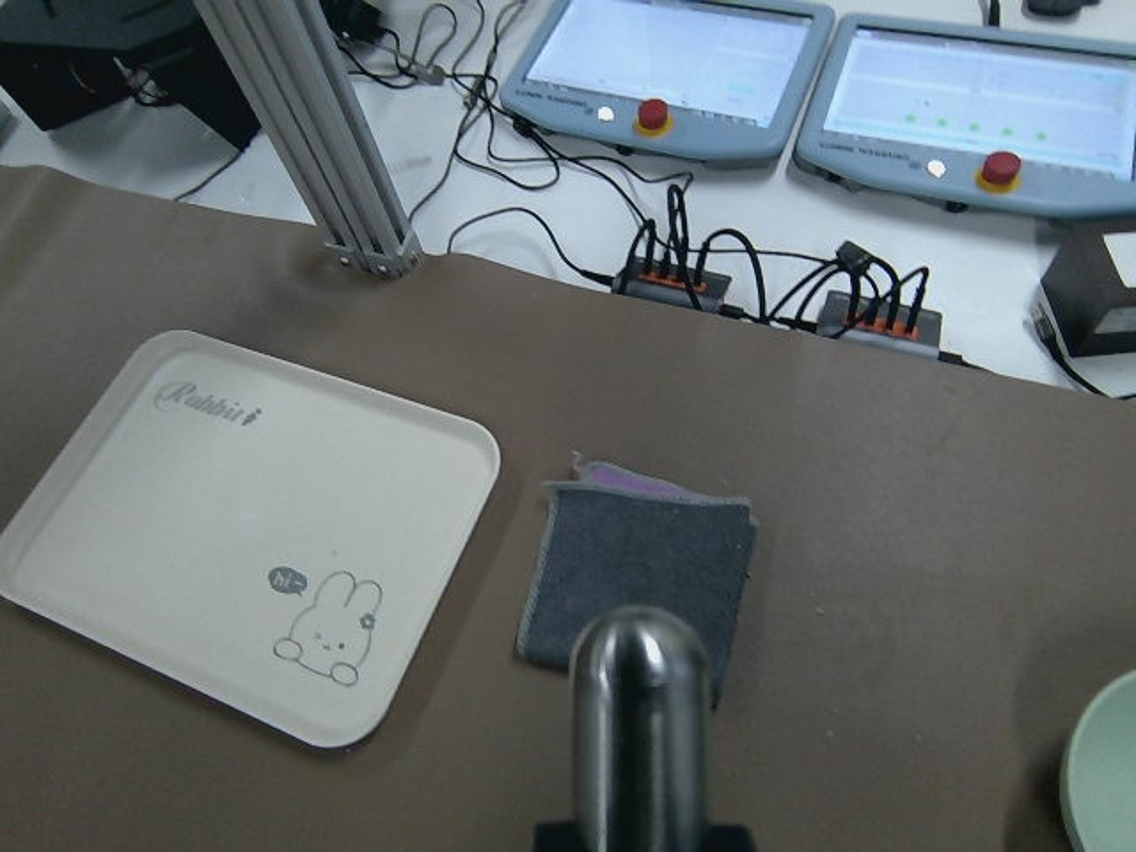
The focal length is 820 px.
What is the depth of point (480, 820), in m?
0.447
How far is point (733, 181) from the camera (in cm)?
78.4
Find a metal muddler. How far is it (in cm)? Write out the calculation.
Location: (641, 684)
Endpoints: (574, 729), (705, 729)
Size in pixels = 705 - 574 = 131 px
Actual size ≈ 2.1 cm
Distance = focal length * actual size / size in pixels = 820 * 2.1 / 131 = 13.1 cm
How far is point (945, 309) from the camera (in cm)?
68.9
